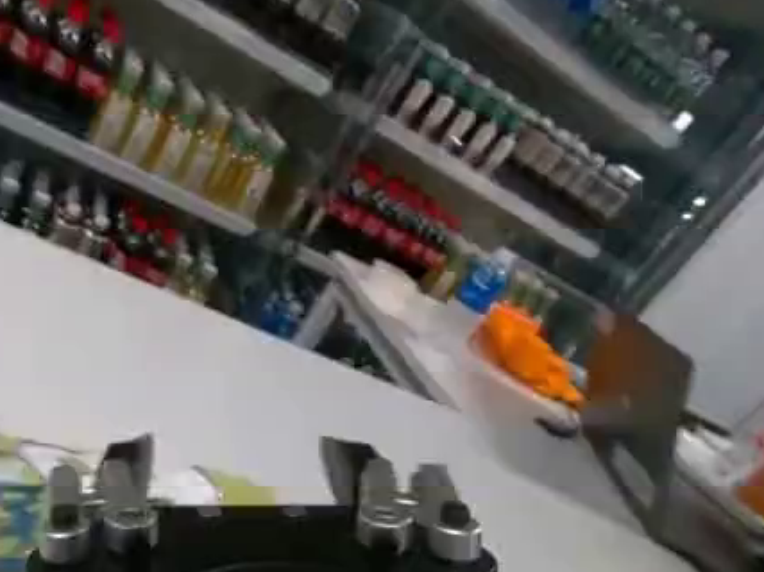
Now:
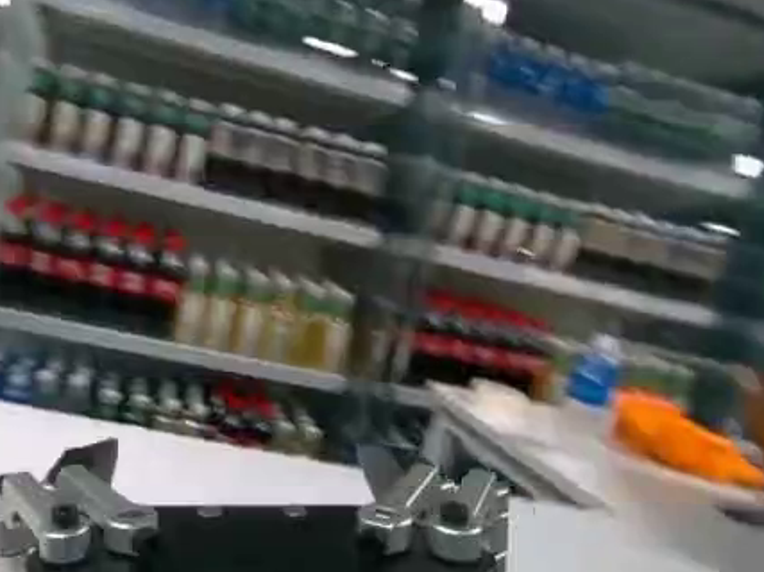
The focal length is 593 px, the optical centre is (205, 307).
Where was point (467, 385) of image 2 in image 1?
[369, 263]
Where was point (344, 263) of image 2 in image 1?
[286, 106]
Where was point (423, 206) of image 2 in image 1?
[383, 68]
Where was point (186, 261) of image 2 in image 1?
[120, 56]
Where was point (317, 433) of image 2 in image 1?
[214, 272]
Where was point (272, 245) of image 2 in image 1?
[217, 64]
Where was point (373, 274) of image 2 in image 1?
[310, 125]
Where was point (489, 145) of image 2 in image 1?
[469, 18]
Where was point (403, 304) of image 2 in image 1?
[332, 166]
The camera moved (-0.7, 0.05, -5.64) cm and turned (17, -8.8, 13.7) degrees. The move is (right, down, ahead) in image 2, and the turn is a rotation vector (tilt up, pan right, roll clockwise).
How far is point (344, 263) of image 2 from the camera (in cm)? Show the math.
Match in image 1: (286, 106)
Lens distortion: small
Without the rotation = (286, 106) rotated by (-17, 8.8, -13.7) degrees = (345, 262)
Disparity in x = 345 - 344 = 1 px, too small to triangulate
Depth by eye ≈ 163.0 cm
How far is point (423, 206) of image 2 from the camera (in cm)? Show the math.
Match in image 1: (383, 68)
Lens distortion: small
Without the rotation = (383, 68) rotated by (-17, 8.8, -13.7) degrees = (427, 204)
Disparity in x = 427 - 423 = 4 px, too small to triangulate
Depth by eye ≈ 126.7 cm
